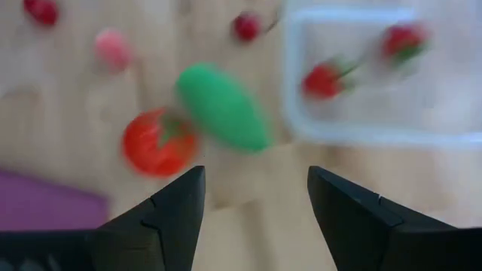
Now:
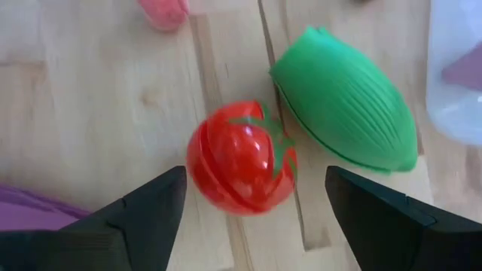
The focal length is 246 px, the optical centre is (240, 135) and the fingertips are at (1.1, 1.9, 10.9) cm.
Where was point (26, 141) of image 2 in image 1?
[25, 141]
